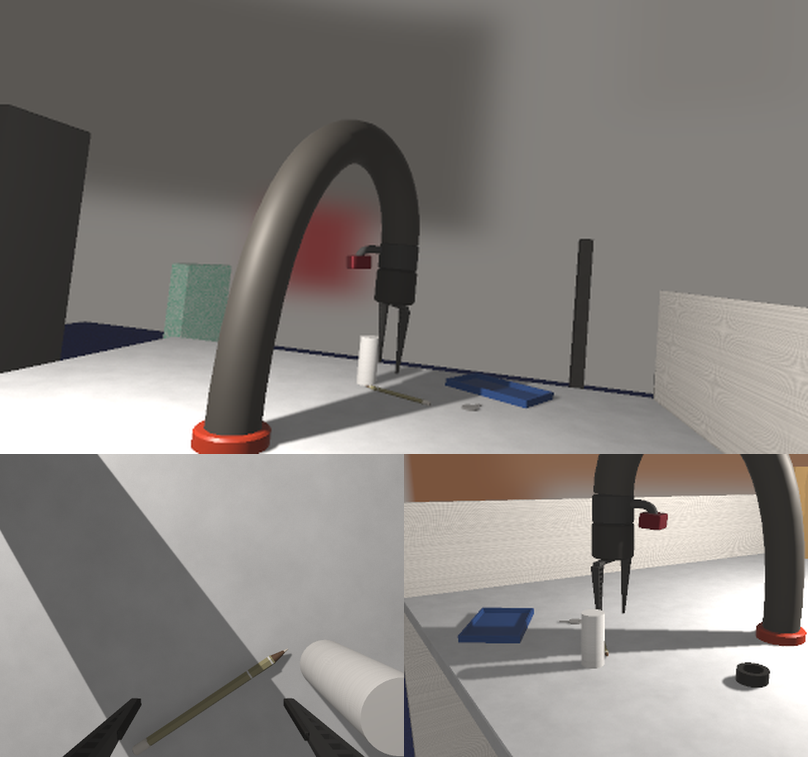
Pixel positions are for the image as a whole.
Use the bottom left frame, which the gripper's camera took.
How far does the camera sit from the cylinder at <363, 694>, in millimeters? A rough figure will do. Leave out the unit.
128
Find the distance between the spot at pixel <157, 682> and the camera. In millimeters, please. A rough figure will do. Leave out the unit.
219
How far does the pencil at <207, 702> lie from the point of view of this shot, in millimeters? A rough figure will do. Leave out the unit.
211
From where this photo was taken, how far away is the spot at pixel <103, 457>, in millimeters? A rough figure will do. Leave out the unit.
208
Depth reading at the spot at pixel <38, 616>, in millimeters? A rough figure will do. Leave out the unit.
218
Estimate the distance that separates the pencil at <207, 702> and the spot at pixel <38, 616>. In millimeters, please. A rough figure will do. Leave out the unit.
146
